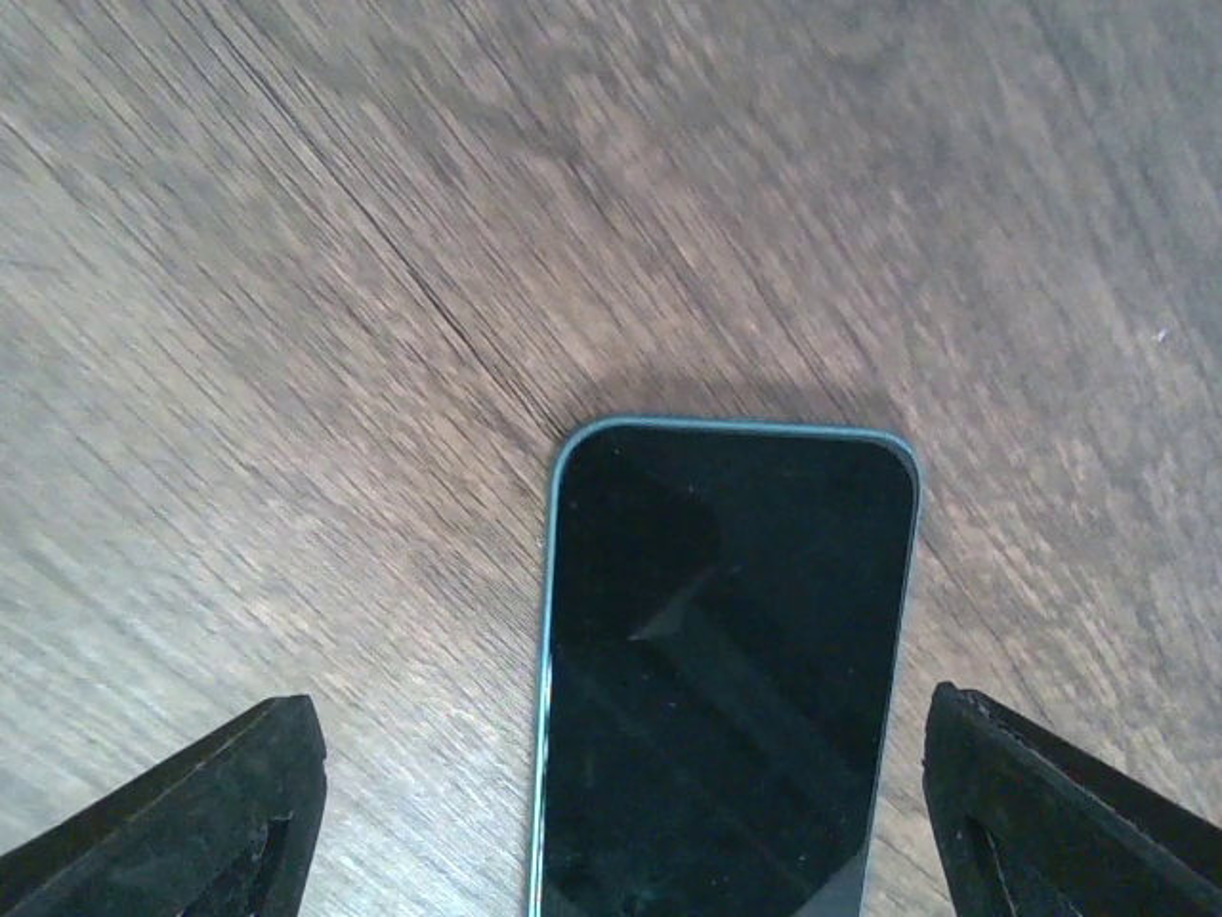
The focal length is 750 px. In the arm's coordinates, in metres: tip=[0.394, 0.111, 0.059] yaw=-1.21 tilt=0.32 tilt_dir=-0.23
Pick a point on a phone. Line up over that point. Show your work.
Phone: pixel (728, 558)
Going straight down, the gripper lands at: (580, 619)
Error right in the picture ≈ 0.028 m
Error up in the picture ≈ 0.009 m
Picture right, in the arm's axes = (cos(yaw), sin(yaw)) = (cos(-1.21), sin(-1.21)) = (0.353, -0.936)
Picture up, in the arm's axes = (-sin(yaw), cos(yaw)) = (0.936, 0.353)
Move = error right × picture right + error up × picture up = 0.028 × (0.353, -0.936) + 0.009 × (0.936, 0.353) = (0.018, -0.023) m
Target = tip + move = (0.394, 0.111) + (0.018, -0.023) = (0.412, 0.088) m
Length of the move = √(0.018² + (-0.023)²) = 0.029 m
Already lined up (within 0.02 m)? 0.029 ≥ 0.02, so no
